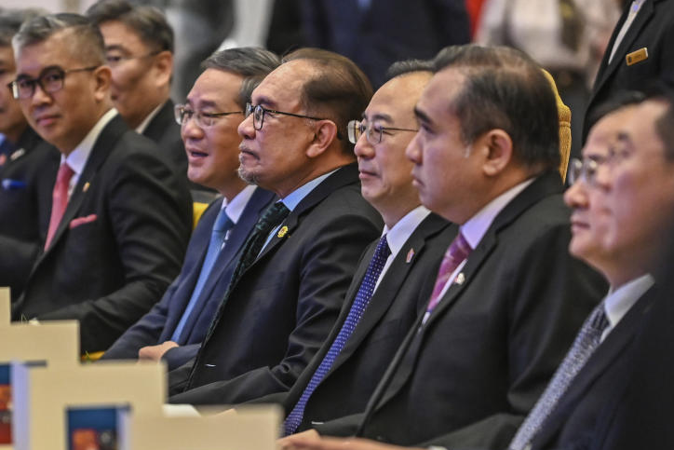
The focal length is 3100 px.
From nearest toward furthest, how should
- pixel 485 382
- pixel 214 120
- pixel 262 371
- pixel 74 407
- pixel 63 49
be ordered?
pixel 74 407 → pixel 485 382 → pixel 262 371 → pixel 214 120 → pixel 63 49

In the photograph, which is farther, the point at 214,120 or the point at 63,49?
the point at 63,49

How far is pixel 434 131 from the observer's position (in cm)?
590

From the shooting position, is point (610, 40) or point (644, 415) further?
point (610, 40)

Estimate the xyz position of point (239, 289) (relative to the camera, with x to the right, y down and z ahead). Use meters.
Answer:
(-0.23, 0.16, 7.49)

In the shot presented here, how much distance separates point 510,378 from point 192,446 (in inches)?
67.5

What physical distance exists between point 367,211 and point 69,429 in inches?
114

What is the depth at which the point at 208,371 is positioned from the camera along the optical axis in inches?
295

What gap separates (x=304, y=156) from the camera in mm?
7696

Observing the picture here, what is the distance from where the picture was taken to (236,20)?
20564 millimetres

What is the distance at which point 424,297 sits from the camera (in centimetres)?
616

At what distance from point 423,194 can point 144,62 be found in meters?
5.51

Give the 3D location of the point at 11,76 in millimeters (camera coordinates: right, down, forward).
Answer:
(-1236, -562, 11774)

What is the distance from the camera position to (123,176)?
9.41m

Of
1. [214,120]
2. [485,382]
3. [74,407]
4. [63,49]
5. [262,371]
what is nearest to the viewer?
[74,407]

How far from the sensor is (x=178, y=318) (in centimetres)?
853

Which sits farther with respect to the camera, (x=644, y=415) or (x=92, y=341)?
(x=92, y=341)

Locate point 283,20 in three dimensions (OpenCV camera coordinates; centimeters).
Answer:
(-30, -116, 1750)

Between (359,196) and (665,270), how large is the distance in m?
3.01

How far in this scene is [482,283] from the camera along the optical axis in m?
5.59

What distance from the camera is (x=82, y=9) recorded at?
22.1m

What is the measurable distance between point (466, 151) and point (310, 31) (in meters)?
9.97

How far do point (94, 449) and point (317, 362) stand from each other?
213 cm
